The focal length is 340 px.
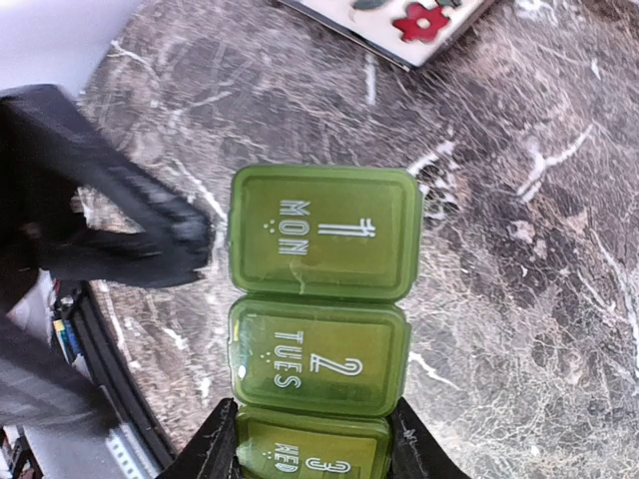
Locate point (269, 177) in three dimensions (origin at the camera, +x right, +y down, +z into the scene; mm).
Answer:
(-9, -13, 71)

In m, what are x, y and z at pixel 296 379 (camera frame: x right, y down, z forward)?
(-0.003, 0.032, 0.073)

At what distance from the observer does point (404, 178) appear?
0.221ft

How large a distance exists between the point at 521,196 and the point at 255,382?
0.570 feet

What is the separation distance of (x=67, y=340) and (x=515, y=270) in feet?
1.560

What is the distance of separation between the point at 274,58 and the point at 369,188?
22.5 centimetres

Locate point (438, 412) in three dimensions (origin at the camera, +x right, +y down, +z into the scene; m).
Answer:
(0.078, 0.104, 0.180)

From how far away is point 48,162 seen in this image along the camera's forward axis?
0.074 metres

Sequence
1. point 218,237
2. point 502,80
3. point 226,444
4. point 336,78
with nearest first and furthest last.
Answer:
point 226,444 → point 502,80 → point 336,78 → point 218,237

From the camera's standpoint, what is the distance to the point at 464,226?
0.183 meters

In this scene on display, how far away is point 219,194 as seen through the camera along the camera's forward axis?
0.256 m

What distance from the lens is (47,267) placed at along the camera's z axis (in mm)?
96

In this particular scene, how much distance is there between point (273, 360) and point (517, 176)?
173mm

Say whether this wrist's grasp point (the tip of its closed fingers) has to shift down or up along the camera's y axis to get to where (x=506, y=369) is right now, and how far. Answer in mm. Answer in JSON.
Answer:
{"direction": "down", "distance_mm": 23}

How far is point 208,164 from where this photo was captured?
0.263 m

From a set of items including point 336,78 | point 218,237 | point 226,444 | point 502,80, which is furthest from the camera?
point 218,237

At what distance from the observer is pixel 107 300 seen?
312 millimetres

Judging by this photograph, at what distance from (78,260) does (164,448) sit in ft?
0.900

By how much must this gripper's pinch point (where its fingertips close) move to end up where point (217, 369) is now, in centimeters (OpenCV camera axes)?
(-7.3, 4.9, 15.4)

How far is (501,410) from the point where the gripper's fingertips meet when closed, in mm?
142

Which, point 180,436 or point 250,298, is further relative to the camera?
point 180,436

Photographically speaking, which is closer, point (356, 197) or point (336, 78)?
point (356, 197)

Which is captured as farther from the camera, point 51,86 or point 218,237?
point 218,237

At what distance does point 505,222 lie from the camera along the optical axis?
0.173 metres

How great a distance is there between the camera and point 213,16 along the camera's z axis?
0.279 metres

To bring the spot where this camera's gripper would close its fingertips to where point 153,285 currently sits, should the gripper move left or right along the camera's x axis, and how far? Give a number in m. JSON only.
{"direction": "left", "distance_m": 0.043}

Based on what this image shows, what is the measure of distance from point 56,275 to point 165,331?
19.0cm
